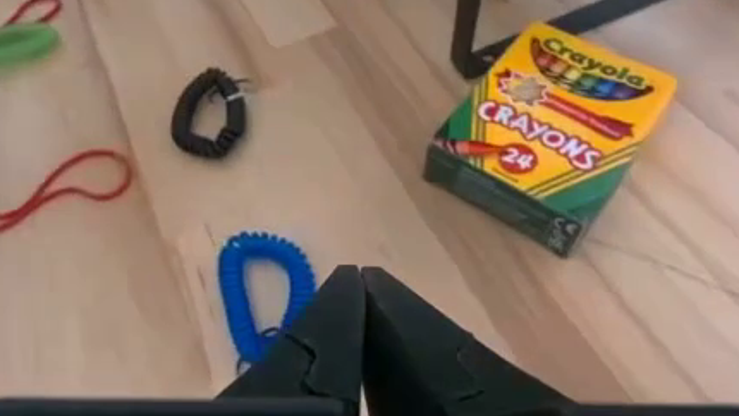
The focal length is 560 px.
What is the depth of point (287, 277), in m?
0.241
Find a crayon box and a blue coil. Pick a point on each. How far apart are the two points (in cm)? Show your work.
Crayon box: at (531, 152), depth: about 23.2 cm
Blue coil: at (253, 246), depth: about 24.6 cm
Gap in the image plane: about 12.4 cm
Depth gap = 24.6 - 23.2 = 1.4 cm
Straight-line distance = sqrt(gap in the image plane^2 + depth gap^2) = sqrt(12.4^2 + 1.4^2) = 12.5 cm
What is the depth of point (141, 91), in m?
0.314
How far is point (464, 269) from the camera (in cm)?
23.6
